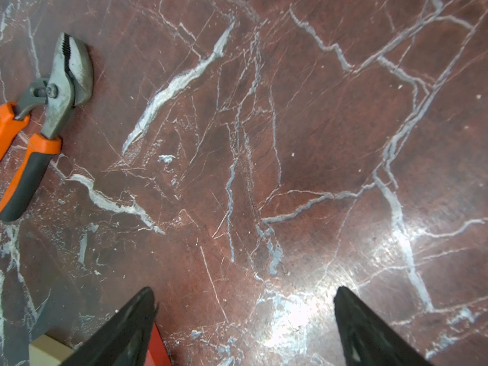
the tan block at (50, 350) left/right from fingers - 211 mm left
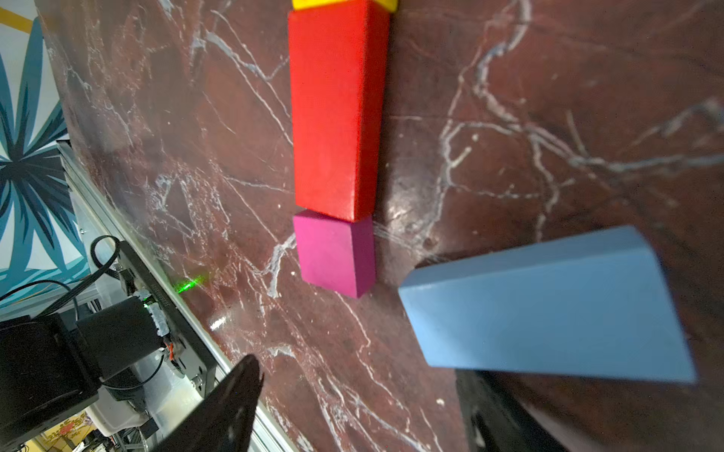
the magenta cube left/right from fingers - 10 mm left
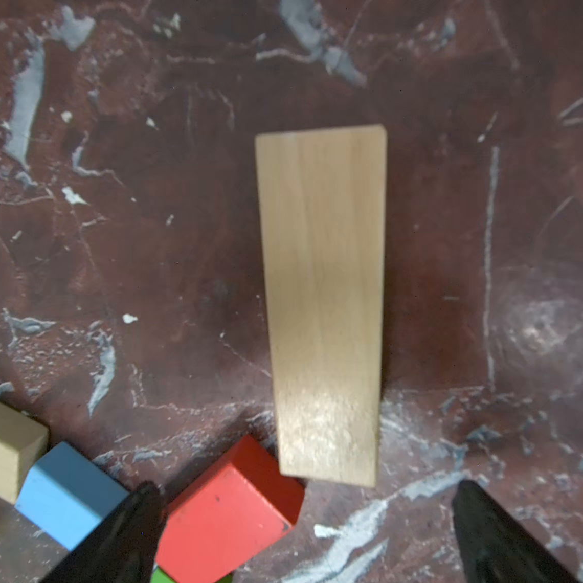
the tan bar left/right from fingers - 4 mm right
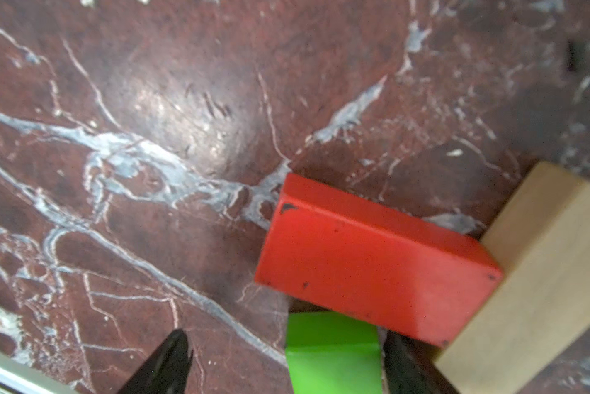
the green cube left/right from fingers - 15 mm right
